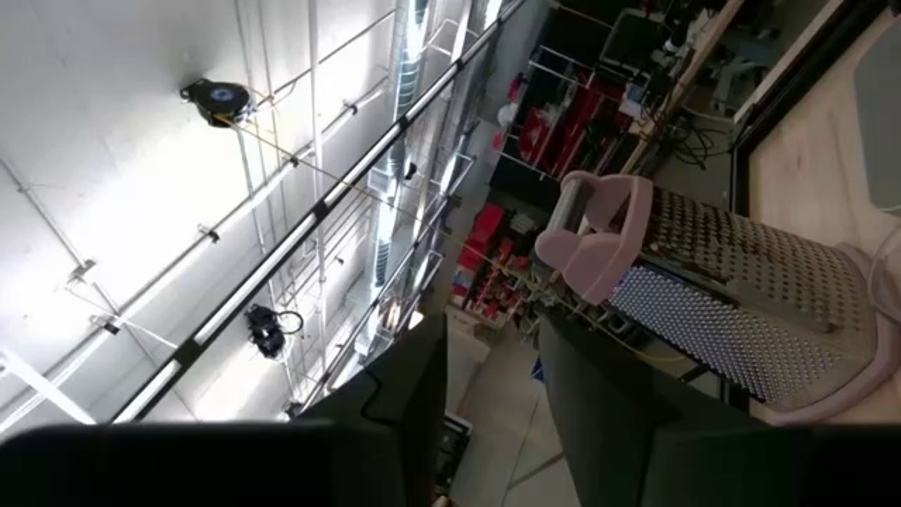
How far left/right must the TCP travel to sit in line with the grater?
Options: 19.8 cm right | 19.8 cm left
19.8 cm right
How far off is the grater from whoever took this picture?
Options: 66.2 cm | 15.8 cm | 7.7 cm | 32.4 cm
32.4 cm
